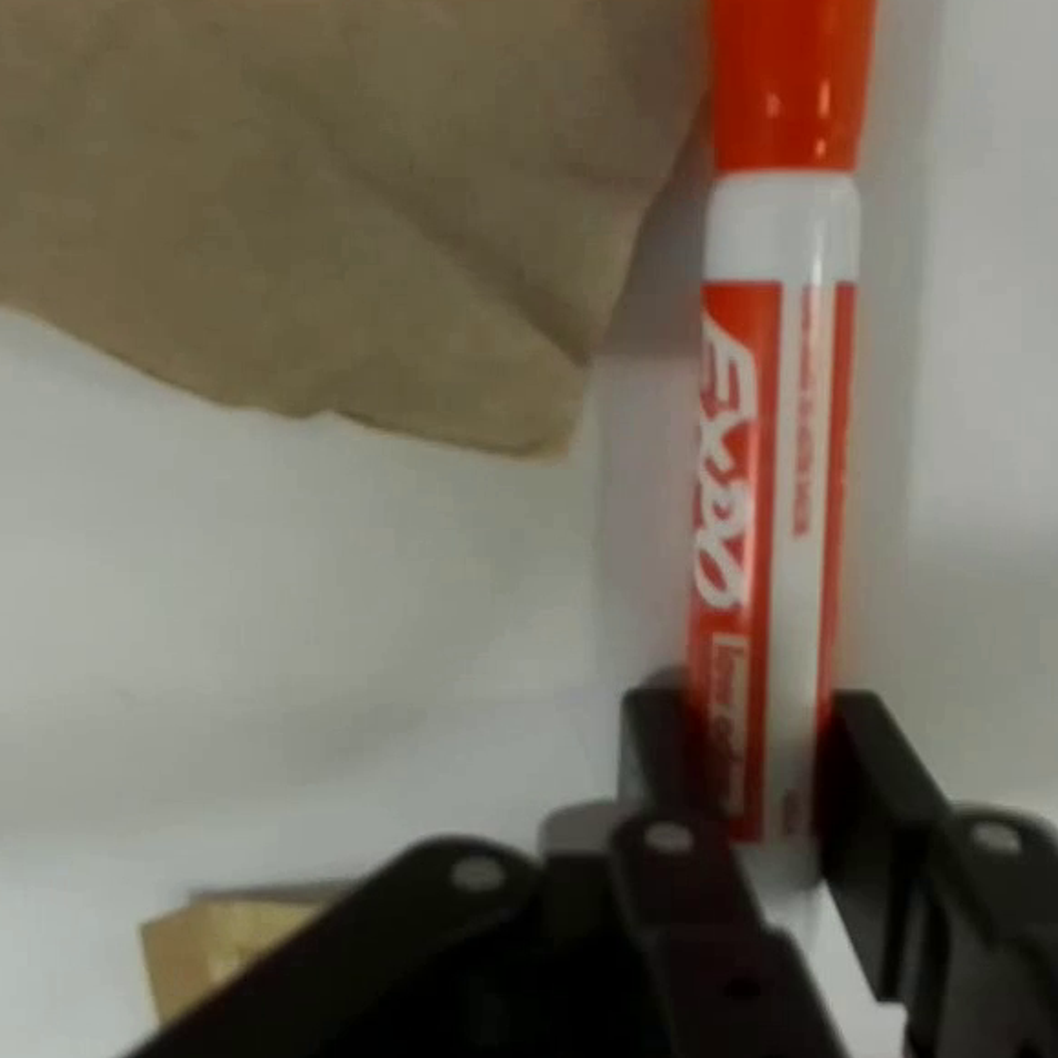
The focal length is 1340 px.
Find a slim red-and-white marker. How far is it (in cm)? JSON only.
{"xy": [775, 477], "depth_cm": 14.7}
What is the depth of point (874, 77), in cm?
15.1
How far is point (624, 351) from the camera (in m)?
0.156
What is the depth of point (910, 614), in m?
0.169
